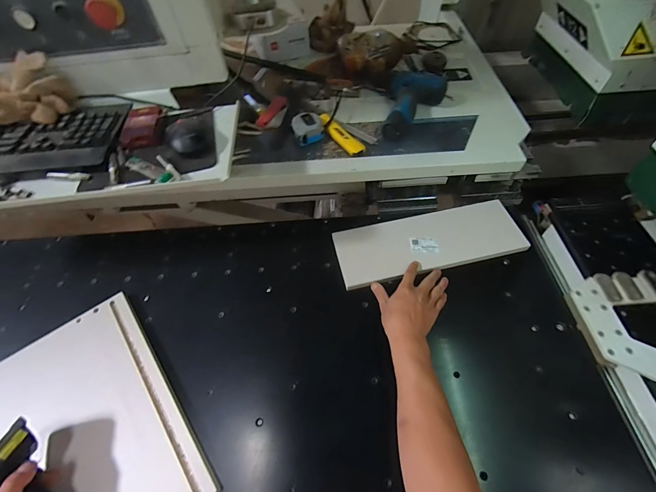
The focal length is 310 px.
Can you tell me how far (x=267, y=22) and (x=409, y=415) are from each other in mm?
700

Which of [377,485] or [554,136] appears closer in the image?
[377,485]

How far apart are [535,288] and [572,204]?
0.971 feet

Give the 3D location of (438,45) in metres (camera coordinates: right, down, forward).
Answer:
(0.316, -0.569, 0.882)

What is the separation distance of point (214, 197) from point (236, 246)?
1.392 feet

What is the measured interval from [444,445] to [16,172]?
778 mm

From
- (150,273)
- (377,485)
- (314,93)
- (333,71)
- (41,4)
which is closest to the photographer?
(377,485)

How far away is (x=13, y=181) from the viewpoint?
1.772 ft

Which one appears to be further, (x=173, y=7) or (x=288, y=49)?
(x=288, y=49)

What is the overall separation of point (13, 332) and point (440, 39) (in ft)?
4.121

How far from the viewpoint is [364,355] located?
1.803 ft

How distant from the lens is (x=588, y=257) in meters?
0.637

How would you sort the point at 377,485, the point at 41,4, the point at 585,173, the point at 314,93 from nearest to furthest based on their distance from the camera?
the point at 377,485 → the point at 41,4 → the point at 314,93 → the point at 585,173

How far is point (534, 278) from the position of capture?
596 mm

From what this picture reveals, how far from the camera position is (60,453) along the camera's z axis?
1.566 feet

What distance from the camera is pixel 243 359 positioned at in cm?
56.2

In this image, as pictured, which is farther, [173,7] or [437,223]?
[437,223]

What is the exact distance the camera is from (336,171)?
630mm

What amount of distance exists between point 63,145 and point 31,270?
0.355 m

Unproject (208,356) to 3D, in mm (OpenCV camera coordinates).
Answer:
(-217, 202, 562)

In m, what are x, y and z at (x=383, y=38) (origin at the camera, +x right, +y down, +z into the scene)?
(0.141, -0.518, 0.784)

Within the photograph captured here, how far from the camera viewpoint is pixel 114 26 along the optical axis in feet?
1.690

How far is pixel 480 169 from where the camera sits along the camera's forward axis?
0.633 m
